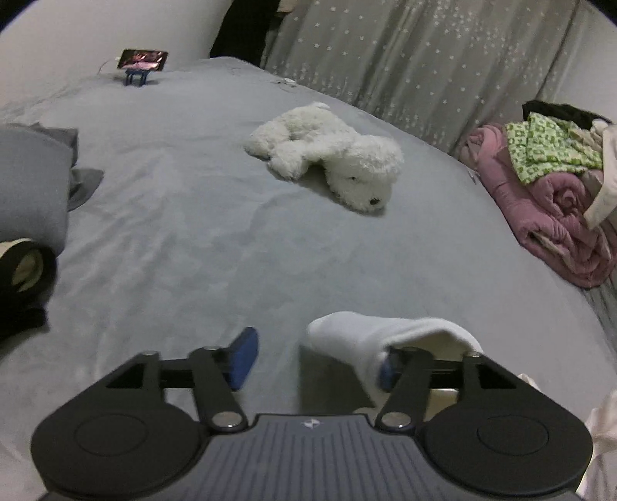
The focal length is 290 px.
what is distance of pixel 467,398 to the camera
Around 6.4 cm
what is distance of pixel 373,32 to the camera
Around 165.2 cm
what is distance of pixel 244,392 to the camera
Around 19.1 cm
